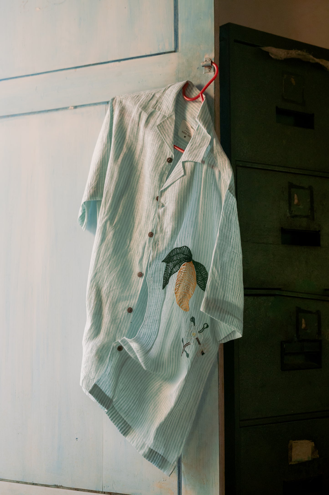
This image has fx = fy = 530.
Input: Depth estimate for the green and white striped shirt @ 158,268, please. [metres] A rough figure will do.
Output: 0.98 m
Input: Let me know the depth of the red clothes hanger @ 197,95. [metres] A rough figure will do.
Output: 1.03 m
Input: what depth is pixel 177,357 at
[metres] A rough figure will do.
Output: 0.97 m
